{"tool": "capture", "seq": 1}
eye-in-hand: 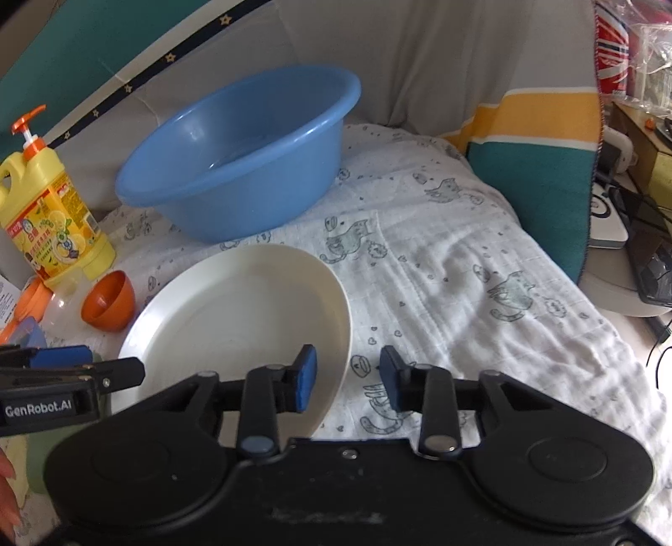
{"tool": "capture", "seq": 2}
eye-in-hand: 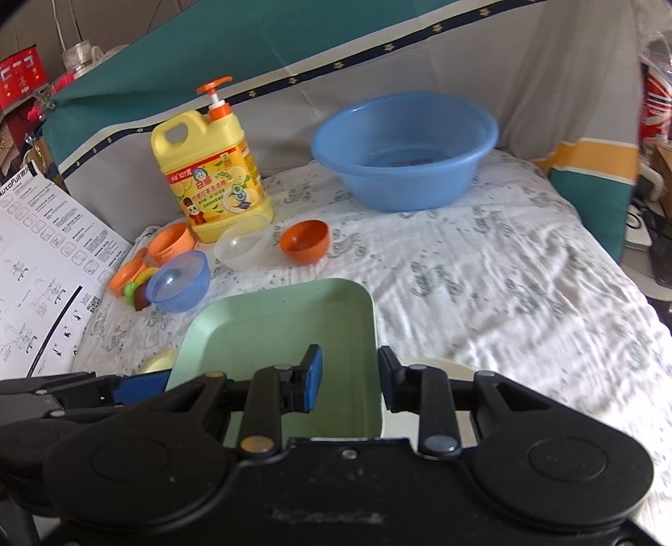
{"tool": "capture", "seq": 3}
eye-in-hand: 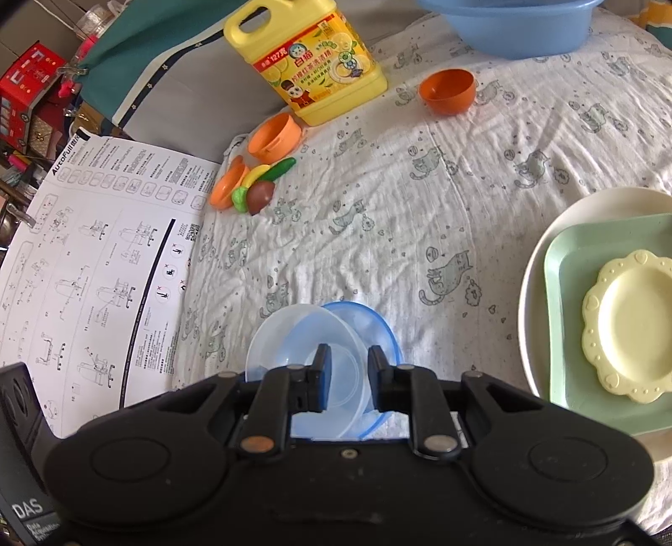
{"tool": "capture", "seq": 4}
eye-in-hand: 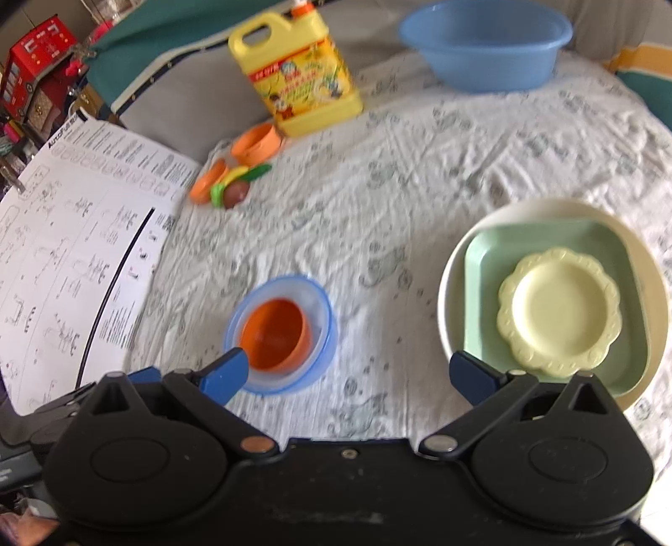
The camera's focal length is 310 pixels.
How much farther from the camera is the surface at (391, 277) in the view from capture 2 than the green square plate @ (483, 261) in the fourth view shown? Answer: 0.117 m.
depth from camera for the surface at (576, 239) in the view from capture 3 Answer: Approximately 0.173 m.
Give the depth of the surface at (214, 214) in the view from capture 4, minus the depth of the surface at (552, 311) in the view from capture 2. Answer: 0.229 m.
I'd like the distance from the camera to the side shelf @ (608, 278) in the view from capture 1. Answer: Approximately 0.218 m.
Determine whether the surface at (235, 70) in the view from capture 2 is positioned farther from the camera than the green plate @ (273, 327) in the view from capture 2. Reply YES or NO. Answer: YES.
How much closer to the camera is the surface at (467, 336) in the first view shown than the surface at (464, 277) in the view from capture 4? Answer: 0.054 m.
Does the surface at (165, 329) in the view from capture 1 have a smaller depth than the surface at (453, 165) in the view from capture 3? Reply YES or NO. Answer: YES.
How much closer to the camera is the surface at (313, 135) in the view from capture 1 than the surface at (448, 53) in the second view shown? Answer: 0.203 m.
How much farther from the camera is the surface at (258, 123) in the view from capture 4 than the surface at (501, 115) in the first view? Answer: 0.357 m.
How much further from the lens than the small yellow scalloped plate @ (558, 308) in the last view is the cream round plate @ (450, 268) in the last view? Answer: Approximately 0.045 m.
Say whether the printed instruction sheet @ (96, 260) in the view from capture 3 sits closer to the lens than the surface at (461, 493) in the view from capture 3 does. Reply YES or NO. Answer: NO.
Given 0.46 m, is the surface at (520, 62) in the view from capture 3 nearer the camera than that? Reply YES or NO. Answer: YES.
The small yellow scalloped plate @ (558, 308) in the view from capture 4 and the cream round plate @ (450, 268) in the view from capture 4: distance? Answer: Approximately 0.091 m.
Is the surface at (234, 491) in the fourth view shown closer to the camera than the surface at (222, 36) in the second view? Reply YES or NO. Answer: YES.
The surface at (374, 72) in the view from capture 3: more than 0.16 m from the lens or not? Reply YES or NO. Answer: YES.
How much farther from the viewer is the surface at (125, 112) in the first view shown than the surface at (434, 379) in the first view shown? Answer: Approximately 0.259 m.
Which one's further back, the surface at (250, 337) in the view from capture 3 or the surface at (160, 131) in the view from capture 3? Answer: The surface at (160, 131) in the view from capture 3.
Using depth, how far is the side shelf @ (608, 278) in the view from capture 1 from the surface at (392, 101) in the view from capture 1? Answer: Approximately 0.347 m.
